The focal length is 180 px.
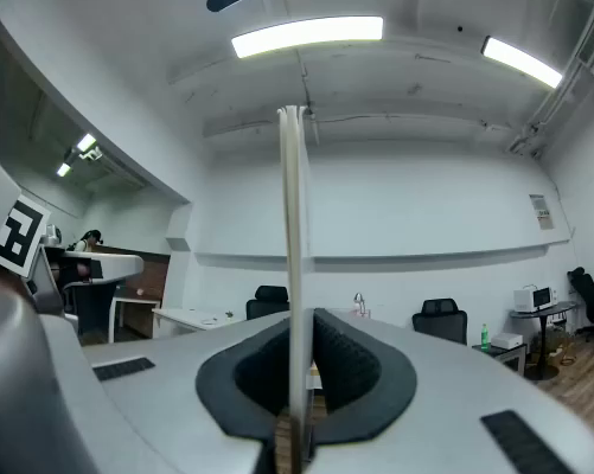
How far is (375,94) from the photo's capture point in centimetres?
172.7

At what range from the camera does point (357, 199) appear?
6.526ft

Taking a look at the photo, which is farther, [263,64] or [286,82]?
[286,82]

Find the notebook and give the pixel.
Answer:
(292, 229)

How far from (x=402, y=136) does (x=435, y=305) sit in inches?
87.27

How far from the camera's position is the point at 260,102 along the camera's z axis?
2.038m

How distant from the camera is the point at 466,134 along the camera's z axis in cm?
168.9

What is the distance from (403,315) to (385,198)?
1.318 m

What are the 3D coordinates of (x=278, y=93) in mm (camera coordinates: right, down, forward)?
(-278, -1837, 1890)

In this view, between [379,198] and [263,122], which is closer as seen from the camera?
[379,198]

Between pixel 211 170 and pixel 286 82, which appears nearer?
pixel 286 82

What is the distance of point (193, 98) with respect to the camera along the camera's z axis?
195.9 centimetres

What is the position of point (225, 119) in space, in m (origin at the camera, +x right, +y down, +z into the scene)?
(-1.115, -1.763, 2.316)

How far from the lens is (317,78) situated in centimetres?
167.2

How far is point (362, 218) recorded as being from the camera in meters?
1.910

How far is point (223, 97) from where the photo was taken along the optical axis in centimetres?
197.6

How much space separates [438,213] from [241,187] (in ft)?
8.454

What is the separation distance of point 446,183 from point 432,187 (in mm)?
241
